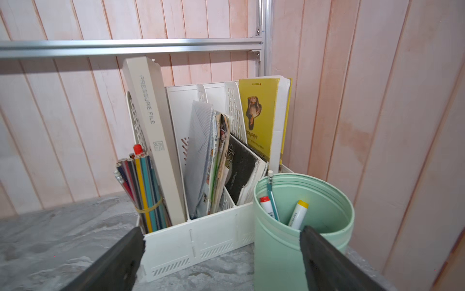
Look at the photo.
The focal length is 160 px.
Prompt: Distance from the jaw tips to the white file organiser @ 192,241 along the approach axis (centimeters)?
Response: 11.3 centimeters

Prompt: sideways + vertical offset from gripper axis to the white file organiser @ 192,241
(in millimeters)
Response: 53 millimeters to the left / 172 millimeters down

